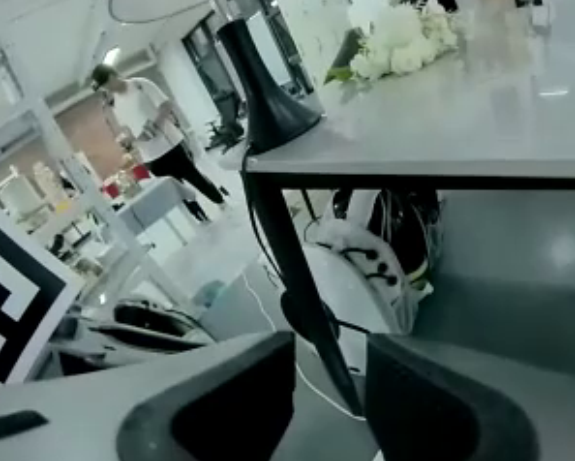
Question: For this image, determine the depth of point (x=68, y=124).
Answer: 424.5 centimeters

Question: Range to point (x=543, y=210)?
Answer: 85.1 centimeters

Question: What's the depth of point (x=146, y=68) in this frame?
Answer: 434.2 centimeters

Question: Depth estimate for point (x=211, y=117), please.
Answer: 508.0 centimeters

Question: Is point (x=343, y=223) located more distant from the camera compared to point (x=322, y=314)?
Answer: yes

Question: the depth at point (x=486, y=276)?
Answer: 80.9 centimeters

